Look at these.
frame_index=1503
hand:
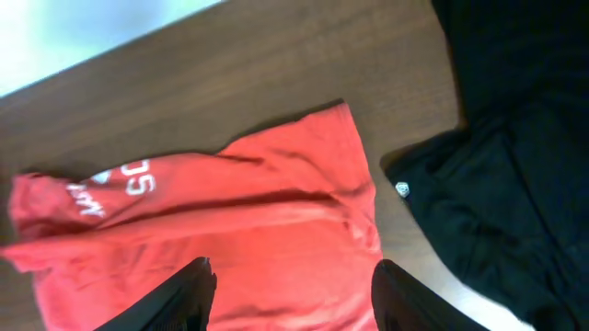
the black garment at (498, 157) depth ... 35.8 centimeters.
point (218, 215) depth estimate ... 45.3 centimeters.
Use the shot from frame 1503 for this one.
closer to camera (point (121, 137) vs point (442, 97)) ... Point (442, 97).
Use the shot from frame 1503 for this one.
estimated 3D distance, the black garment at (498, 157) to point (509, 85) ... 9.0 centimeters.
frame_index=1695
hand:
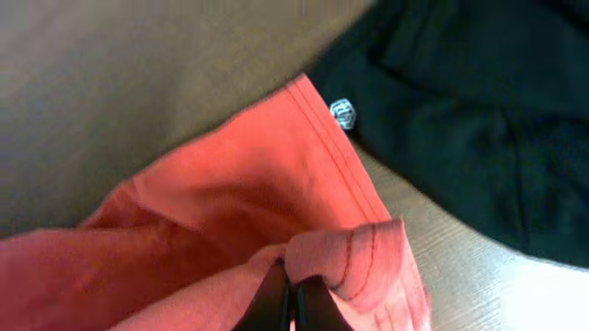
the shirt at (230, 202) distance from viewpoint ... 20.0 centimeters.
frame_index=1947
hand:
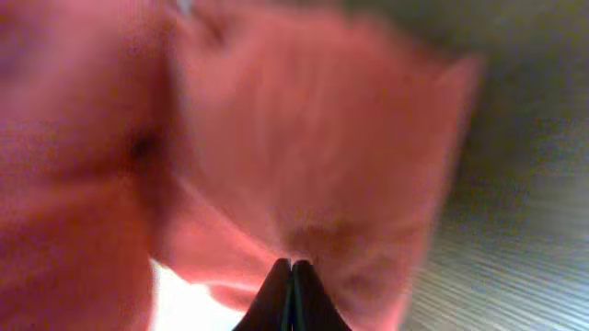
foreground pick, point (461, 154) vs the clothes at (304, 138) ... Point (461, 154).
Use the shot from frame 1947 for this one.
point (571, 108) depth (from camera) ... 6.2 centimeters.
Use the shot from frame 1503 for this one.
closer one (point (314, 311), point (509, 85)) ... Point (509, 85).
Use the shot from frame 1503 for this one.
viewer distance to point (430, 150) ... 39.1 centimeters.
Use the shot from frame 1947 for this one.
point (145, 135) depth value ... 15.7 centimeters.
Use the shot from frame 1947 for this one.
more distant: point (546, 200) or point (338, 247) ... Point (338, 247).
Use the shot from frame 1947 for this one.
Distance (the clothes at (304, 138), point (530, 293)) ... 7.6 centimeters.
